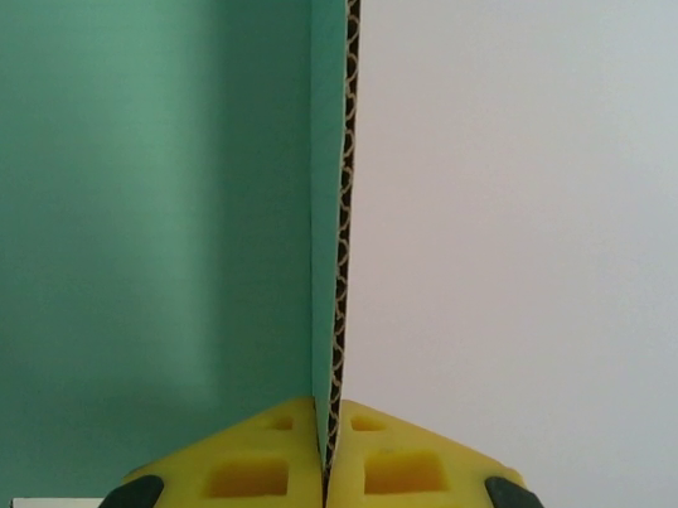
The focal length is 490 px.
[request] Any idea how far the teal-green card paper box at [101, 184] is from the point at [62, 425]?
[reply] 2.1 inches
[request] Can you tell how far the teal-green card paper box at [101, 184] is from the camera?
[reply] It's roughly 3.6 inches from the lens.
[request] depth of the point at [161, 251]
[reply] It's 3.8 inches away.
